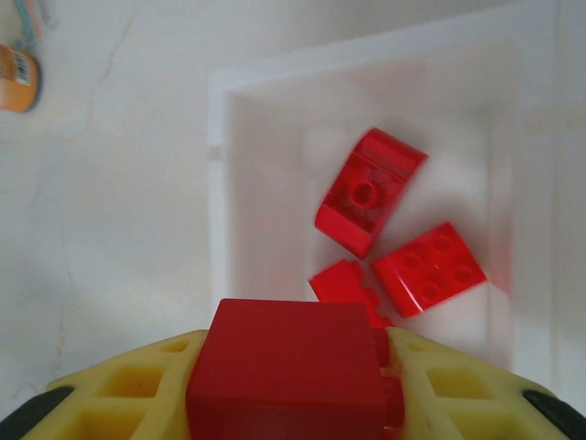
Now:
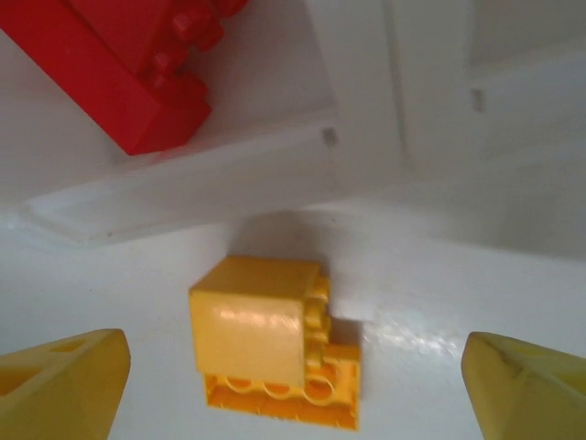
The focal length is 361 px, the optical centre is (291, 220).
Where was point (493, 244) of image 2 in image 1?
out of view
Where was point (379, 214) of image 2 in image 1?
out of view
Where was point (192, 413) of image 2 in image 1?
out of view
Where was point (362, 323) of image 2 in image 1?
out of view
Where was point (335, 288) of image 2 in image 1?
out of view
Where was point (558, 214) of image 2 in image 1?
out of view
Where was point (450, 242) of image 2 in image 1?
out of view
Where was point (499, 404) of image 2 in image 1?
on the gripper
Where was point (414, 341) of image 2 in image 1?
out of view
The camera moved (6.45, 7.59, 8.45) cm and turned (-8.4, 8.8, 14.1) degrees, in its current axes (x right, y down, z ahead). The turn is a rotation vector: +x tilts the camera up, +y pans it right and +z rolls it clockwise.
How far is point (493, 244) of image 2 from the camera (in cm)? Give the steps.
Match in image 1: out of view, so can't triangulate
Depth ≈ 12.0 cm
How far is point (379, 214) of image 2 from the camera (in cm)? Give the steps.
Match in image 1: out of view, so can't triangulate
Depth ≈ 12.6 cm
